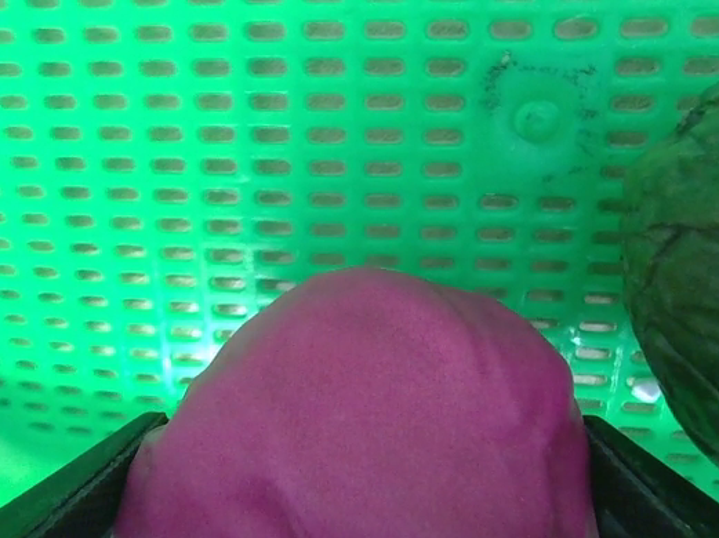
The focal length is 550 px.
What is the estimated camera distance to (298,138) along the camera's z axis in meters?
0.112

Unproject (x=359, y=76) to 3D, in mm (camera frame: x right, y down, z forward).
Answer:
(0, -38, 106)

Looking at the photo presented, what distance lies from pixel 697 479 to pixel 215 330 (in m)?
0.120

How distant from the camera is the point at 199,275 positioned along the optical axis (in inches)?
4.96

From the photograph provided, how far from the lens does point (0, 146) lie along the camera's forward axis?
122mm

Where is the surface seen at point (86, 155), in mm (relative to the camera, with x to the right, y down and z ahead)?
(-61, -25, 120)

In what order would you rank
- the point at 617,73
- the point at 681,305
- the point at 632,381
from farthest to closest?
the point at 632,381
the point at 617,73
the point at 681,305

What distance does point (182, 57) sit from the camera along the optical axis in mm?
109

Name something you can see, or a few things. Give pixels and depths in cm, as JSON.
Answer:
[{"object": "green perforated plastic basket", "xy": [269, 100], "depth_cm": 11.0}, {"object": "little round moulded stamp", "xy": [537, 117], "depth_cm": 10.4}]

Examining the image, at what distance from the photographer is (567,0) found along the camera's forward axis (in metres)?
0.097

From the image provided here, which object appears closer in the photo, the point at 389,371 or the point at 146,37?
the point at 389,371

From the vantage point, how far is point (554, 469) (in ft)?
0.262

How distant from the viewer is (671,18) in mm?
96

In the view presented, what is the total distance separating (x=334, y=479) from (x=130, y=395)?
0.285 feet

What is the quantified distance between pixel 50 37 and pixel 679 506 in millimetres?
139

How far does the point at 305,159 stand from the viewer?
0.373 ft

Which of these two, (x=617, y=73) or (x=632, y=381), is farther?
(x=632, y=381)

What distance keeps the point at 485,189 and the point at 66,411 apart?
122 mm
